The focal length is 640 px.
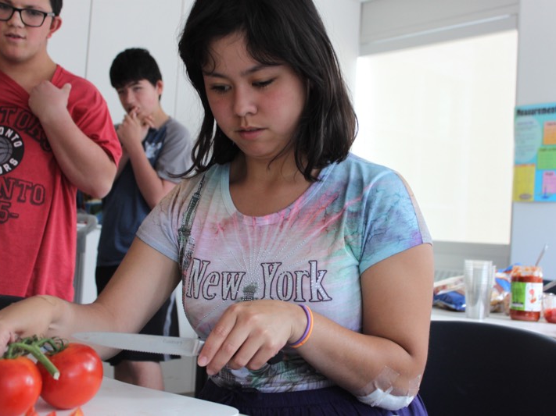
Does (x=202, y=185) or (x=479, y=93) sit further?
(x=479, y=93)

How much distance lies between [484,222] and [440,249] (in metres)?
0.42

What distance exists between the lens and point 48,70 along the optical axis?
1.80 meters

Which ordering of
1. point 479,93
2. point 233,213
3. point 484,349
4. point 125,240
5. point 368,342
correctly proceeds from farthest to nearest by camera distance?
1. point 479,93
2. point 125,240
3. point 484,349
4. point 233,213
5. point 368,342

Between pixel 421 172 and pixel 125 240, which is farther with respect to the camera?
pixel 421 172

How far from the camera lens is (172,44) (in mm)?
3769

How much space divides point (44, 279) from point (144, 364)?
827 millimetres

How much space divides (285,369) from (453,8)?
4206mm

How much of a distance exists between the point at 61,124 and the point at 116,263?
0.88 m

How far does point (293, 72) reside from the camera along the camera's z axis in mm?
1029

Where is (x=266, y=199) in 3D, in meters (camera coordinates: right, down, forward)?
(-0.02, -0.01, 1.10)

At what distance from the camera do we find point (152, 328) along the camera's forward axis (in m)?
2.36

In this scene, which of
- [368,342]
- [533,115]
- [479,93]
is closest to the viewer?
[368,342]

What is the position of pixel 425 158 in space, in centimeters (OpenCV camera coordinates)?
(112, -37, 486)

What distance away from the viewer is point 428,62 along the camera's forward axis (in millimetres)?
4848

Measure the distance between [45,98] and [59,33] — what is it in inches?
69.9

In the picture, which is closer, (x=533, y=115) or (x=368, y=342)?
(x=368, y=342)

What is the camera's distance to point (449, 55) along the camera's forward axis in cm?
475

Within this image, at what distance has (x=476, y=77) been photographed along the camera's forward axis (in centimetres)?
457

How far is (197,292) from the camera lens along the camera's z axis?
1.05 metres

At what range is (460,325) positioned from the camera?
137 centimetres

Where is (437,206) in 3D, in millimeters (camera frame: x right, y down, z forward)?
(1197, -12, 4802)

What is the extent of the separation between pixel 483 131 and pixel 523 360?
3.46 m
